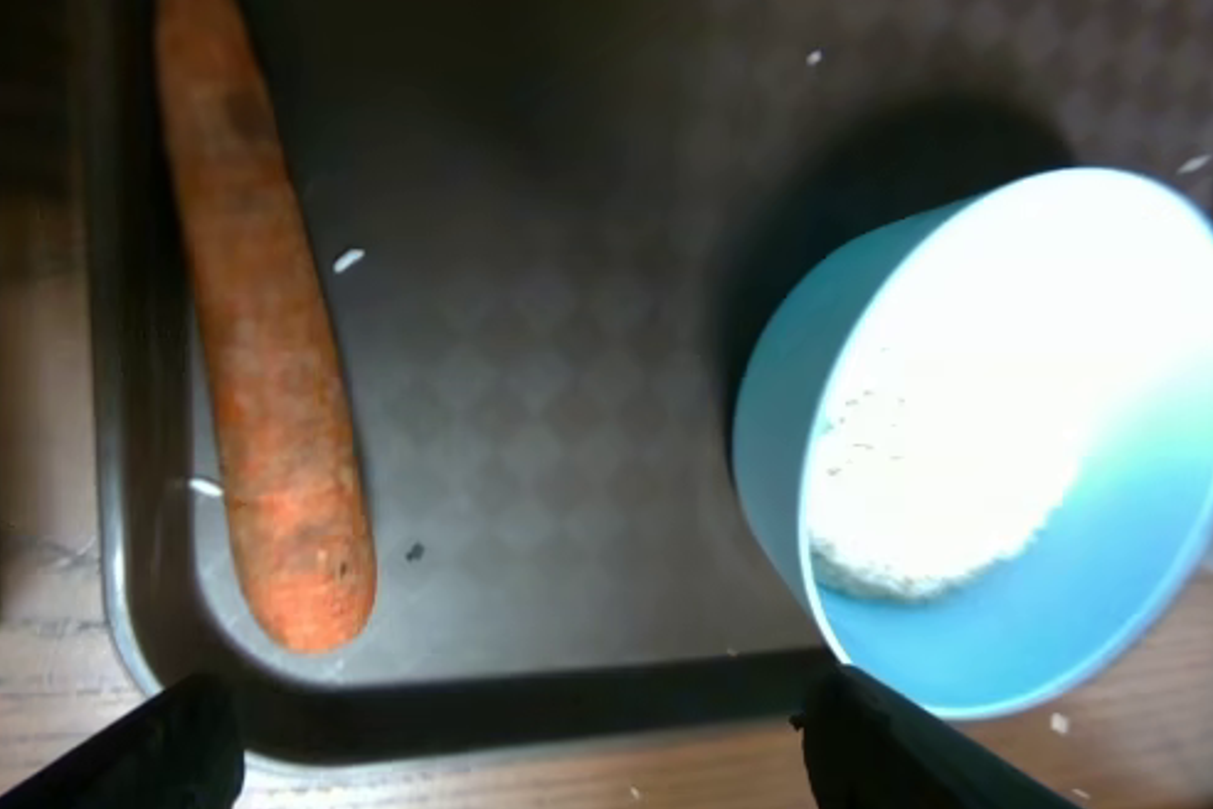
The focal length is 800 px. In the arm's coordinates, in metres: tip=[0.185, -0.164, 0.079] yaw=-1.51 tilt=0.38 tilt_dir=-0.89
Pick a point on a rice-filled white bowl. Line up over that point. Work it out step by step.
Rice-filled white bowl: at (1034, 314)
Going straight down, the gripper lands at: (389, 488)
Offset right in the image ≈ 0.156 m
Offset up in the image ≈ 0.037 m
Image right, in the arm's axes = (cos(yaw), sin(yaw)) = (cos(-1.51), sin(-1.51)) = (0.061, -0.998)
Image up, in the arm's axes = (-sin(yaw), cos(yaw)) = (0.998, 0.061)
Move = offset right * image right + offset up * image up = 0.156 * (0.061, -0.998) + 0.037 * (0.998, 0.061) = (0.046, -0.153) m
Target = tip + move = (0.185, -0.164) + (0.046, -0.153) = (0.231, -0.317) m
Distance to move = sqrt(0.046^2 + (-0.153)^2) = 0.160 m
Lined up to begin with (within 0.02 m)? 0.160 >= 0.02, so no
